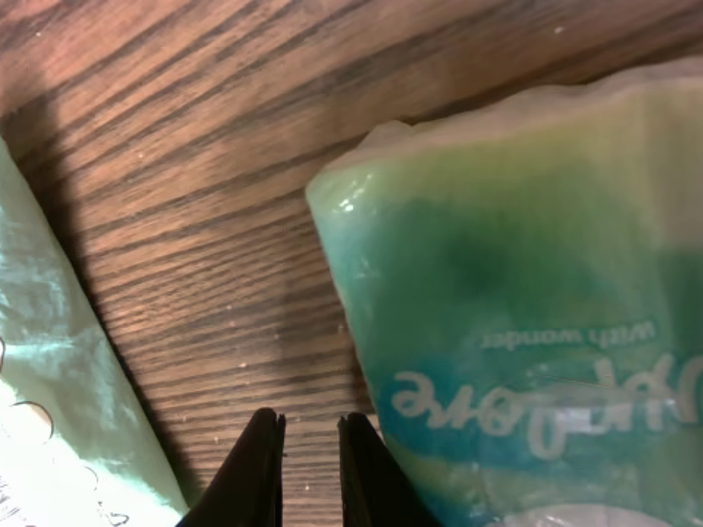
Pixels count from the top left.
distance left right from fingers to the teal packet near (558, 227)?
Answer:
right by 1.0 in
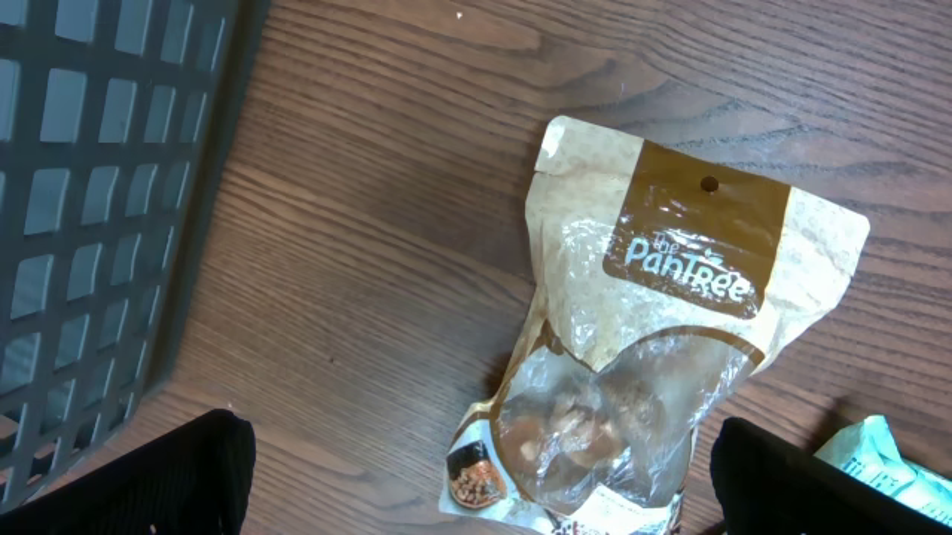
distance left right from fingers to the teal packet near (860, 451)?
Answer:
right by 7.1 in
